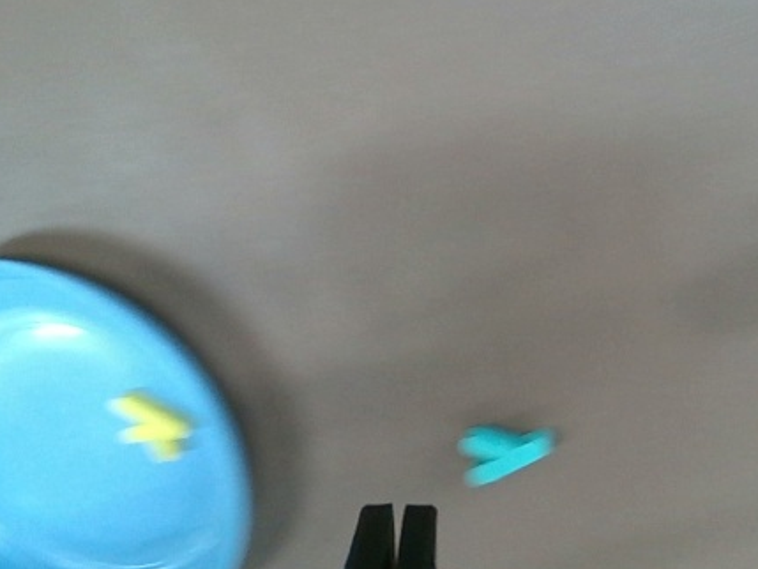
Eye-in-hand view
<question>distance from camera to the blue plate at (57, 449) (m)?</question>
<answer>0.33 meters</answer>
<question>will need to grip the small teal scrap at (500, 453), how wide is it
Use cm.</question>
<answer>2 centimeters</answer>
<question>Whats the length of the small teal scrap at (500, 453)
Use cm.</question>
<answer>3 centimeters</answer>
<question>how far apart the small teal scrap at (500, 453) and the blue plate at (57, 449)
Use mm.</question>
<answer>215 millimeters</answer>
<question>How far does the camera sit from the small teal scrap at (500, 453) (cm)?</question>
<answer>28 centimeters</answer>
